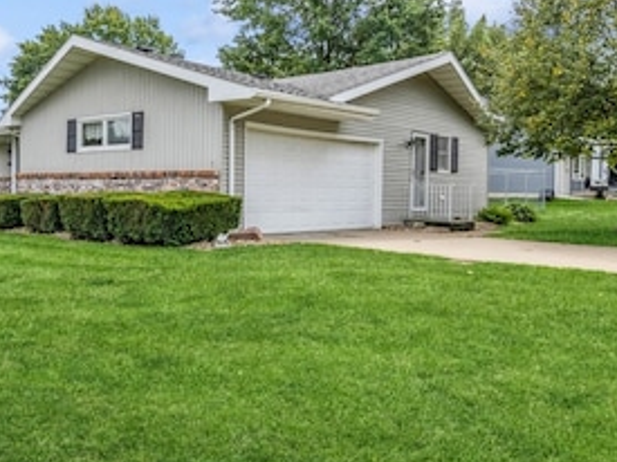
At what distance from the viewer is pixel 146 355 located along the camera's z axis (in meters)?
5.32

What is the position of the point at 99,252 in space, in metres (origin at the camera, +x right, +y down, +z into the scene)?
(-3.17, 0.33, 10.68)

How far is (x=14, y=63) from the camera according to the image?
138 ft

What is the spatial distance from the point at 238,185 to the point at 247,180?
26cm

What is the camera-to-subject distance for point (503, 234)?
52.0 ft

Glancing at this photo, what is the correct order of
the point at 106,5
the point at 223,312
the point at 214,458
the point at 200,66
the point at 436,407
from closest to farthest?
the point at 214,458 < the point at 436,407 < the point at 223,312 < the point at 200,66 < the point at 106,5

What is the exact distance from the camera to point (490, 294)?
740 centimetres

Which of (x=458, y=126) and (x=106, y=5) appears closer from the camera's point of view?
(x=458, y=126)

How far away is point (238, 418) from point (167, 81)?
1105 cm

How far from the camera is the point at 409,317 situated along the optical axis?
253 inches

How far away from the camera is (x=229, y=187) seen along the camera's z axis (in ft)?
44.0

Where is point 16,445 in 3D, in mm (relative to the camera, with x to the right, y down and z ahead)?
(-1584, 1168, 3771)

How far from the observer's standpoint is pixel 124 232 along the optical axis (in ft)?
38.8

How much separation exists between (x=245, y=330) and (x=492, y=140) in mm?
15323

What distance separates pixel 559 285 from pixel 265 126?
7303 millimetres

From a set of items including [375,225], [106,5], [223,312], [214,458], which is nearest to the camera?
[214,458]

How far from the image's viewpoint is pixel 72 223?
41.5 feet

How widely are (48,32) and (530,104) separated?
35185mm

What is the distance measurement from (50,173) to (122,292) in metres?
10.2

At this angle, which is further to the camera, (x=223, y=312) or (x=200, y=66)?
(x=200, y=66)

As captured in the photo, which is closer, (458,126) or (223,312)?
(223,312)

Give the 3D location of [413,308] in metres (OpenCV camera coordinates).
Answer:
(0.90, 0.69, 6.73)

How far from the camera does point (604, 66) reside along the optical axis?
14.2 metres
